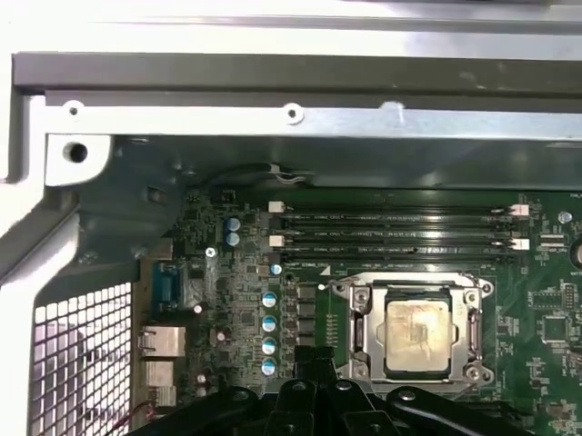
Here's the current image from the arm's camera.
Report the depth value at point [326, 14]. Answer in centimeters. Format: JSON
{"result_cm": 26.2}
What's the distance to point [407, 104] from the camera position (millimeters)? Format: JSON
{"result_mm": 83}
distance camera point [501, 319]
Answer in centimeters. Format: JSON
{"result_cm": 22.9}
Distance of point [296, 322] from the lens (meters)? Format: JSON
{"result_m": 0.225}
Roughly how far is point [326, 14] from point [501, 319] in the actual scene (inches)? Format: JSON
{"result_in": 9.6}
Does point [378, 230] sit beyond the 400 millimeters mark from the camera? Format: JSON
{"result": false}
